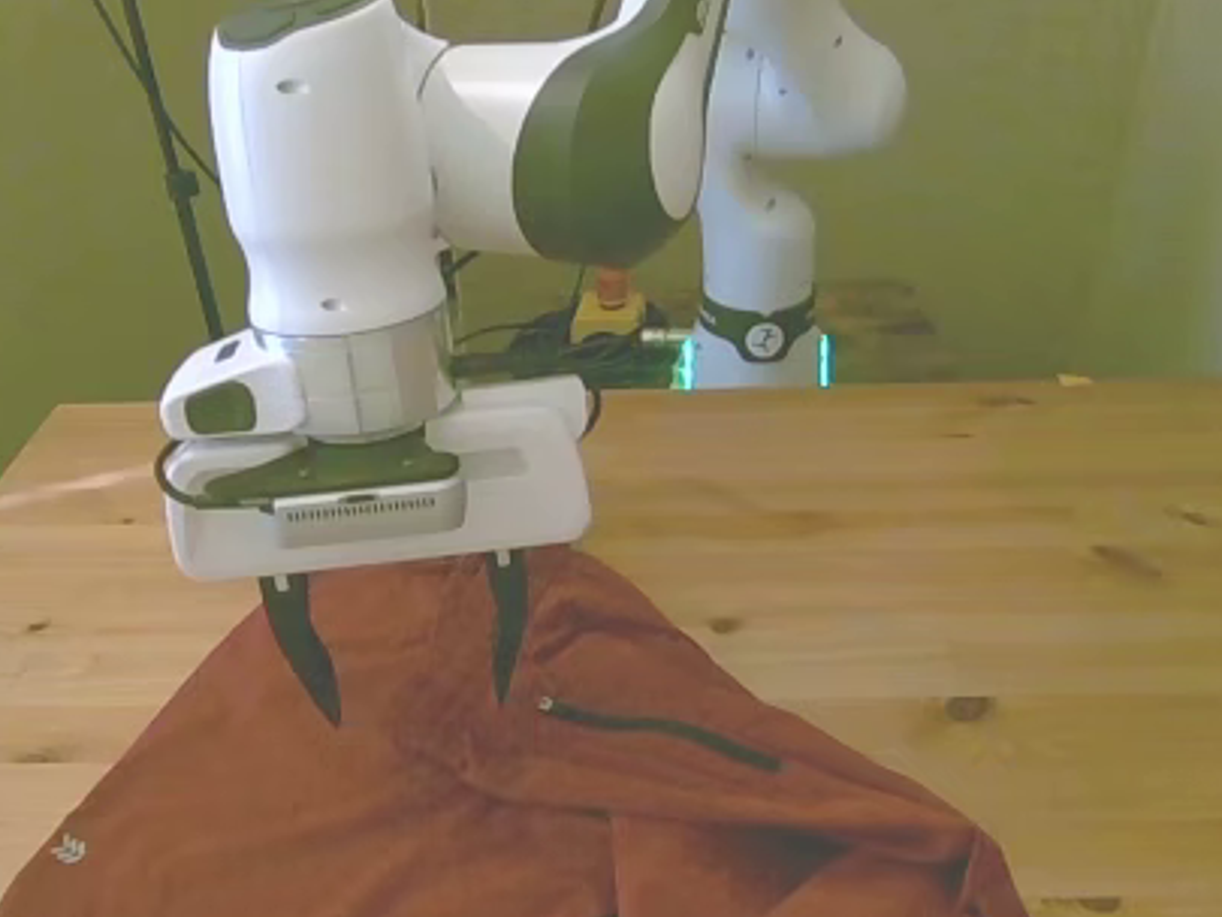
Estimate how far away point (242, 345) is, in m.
0.541
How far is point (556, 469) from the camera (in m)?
0.559
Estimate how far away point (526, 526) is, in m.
0.571
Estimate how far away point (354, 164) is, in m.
0.468
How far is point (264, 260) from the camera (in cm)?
49.2
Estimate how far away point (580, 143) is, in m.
0.487
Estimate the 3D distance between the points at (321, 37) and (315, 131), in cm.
3.5
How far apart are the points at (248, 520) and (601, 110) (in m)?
0.248
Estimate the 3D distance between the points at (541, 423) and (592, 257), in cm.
8.0
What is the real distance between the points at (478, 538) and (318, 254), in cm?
16.1
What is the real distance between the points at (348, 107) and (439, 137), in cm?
6.8
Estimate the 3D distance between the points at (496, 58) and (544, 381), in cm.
14.5
